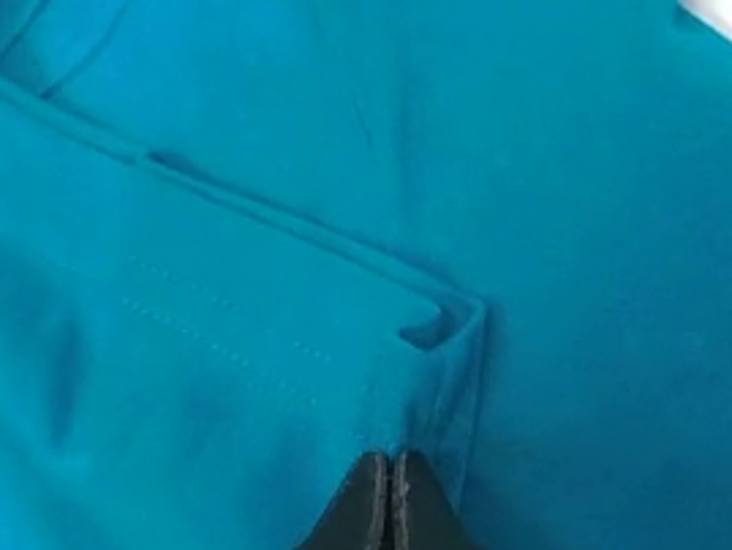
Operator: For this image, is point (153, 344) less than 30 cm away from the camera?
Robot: Yes.
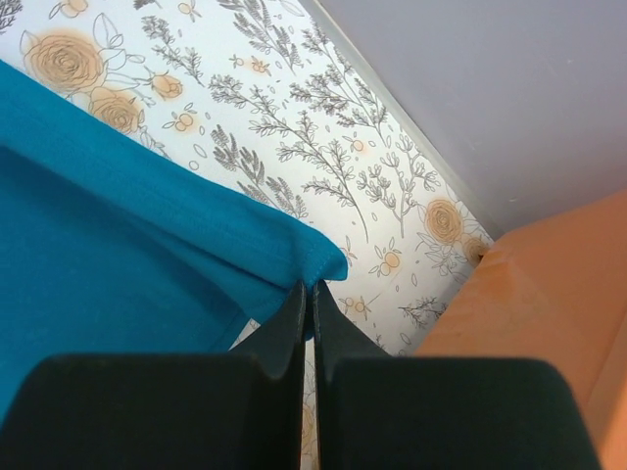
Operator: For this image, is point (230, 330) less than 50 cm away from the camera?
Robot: Yes.
